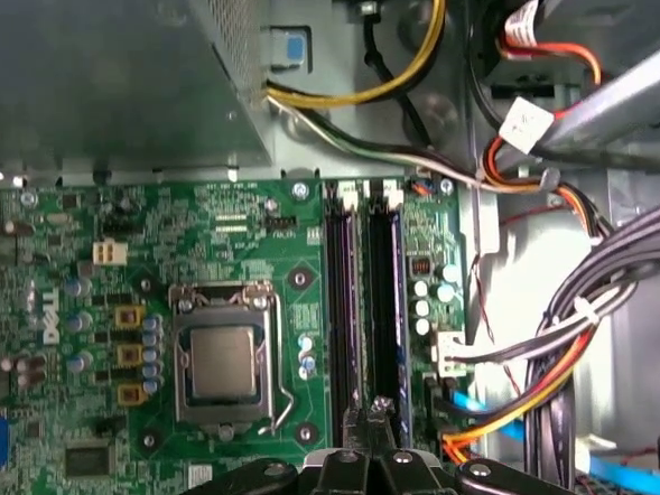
Q1. Distance, pixel 548,157 to the CPU socket @ 223,365 in centimeters? Use a full sentence.
A1. Pixel 548,157 and the CPU socket @ 223,365 are 16.5 cm apart.

Q2. For the log: distance between pixel 282,48 and the green motherboard @ 207,226 in centimeters? Use a full sentence.
A2. As the crow flies, pixel 282,48 to the green motherboard @ 207,226 is 10.2 cm.

Q3. what depth is the CPU socket @ 223,365 at
Measure in centimeters. Use a full sentence.
A3. The camera sees the CPU socket @ 223,365 at a depth of 20.9 cm.

Q4. I'd like to know the distance between pixel 145,221 and pixel 595,69. Measure in centimeters. Use a full sentence.
A4. The straight-line distance between pixel 145,221 and pixel 595,69 is 20.0 cm.

Q5. How far does pixel 282,48 lie from the point of view of this shot in centimeters? Use a full sentence.
A5. The estimated depth of pixel 282,48 from the camera is 23.5 cm.

Q6. Is the green motherboard @ 207,226 less than 54 cm from the camera? (Y/N)
A6. Y

